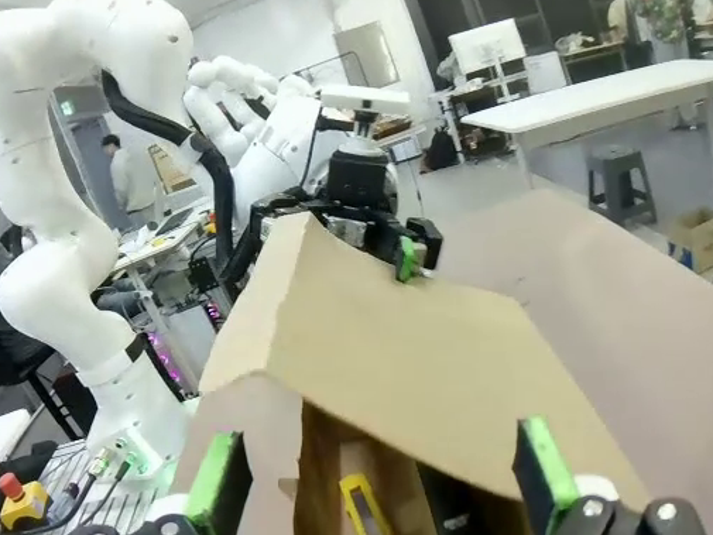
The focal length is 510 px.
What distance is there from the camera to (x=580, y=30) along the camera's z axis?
5.767 meters

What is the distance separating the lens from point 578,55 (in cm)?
522.4

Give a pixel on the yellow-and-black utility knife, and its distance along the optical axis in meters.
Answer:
[366,525], 0.343 meters

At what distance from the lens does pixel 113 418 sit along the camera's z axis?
2.281ft

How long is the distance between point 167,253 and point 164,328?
35.4 centimetres

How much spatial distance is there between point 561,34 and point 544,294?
6519mm

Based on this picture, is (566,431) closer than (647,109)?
Yes

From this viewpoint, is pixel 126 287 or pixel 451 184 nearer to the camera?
pixel 126 287

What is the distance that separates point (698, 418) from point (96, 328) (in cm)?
68.6

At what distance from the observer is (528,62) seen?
4.300 meters

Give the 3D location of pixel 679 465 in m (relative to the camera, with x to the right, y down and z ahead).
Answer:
(0.221, 0.132, 0.281)

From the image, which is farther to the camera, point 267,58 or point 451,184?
point 267,58

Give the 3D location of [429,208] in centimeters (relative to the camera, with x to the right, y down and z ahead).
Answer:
(55.3, -45.0, 381.4)

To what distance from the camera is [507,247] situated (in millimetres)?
702

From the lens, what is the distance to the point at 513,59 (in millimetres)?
4433

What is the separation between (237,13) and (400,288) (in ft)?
19.877

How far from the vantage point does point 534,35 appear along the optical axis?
18.898 ft

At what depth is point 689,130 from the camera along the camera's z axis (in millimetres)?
3373
